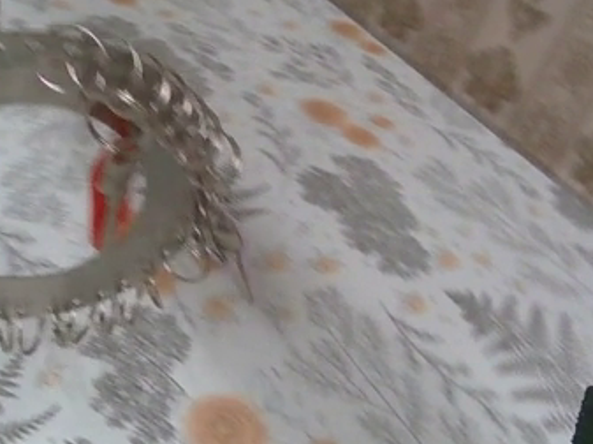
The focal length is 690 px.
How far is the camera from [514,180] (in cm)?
60.7

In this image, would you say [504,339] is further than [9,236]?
Yes

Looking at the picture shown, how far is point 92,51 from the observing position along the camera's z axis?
0.671 ft

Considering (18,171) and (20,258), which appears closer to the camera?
(20,258)

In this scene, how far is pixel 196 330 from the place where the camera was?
0.392m

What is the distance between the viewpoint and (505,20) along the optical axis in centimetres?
66.9

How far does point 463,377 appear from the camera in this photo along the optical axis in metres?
0.426

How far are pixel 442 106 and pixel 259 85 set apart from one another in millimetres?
184

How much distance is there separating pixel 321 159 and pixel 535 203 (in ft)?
0.609

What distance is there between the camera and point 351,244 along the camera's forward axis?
0.485 metres

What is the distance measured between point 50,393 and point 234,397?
0.310 feet

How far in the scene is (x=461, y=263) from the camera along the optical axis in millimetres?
505

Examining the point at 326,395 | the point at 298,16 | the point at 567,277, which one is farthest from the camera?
the point at 298,16

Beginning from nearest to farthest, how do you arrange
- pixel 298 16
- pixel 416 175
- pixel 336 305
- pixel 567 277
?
pixel 336 305
pixel 567 277
pixel 416 175
pixel 298 16

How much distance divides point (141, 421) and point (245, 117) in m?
0.292

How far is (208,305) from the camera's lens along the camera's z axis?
408mm

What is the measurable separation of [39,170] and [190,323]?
0.511 feet

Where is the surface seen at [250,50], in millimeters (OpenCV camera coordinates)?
(-44, -165, 652)

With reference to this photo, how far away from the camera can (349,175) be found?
1.789ft

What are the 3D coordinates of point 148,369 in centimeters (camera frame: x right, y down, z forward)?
(-7.9, 7.7, 36.5)

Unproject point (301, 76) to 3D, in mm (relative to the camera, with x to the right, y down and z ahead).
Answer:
(4, -136, 639)

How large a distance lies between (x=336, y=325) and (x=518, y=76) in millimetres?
370
